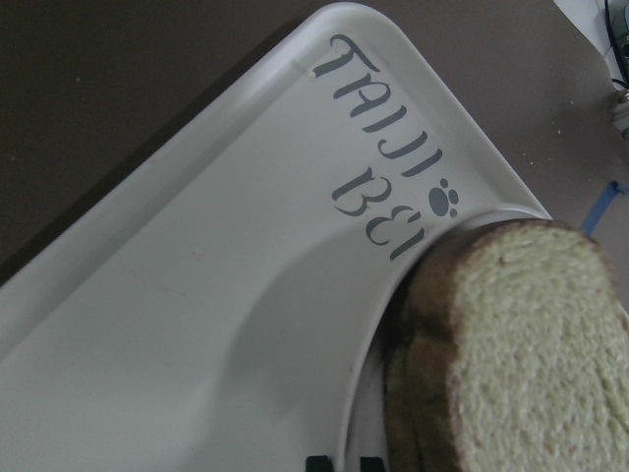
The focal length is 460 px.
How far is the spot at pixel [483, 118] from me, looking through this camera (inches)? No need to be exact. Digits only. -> 10
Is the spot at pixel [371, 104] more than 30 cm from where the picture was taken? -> no
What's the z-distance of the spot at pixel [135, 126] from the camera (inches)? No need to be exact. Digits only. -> 7
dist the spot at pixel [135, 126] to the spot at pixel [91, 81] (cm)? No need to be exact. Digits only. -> 2
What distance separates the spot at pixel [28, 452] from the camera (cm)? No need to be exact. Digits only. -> 15
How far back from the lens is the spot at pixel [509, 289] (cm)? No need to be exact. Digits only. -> 15
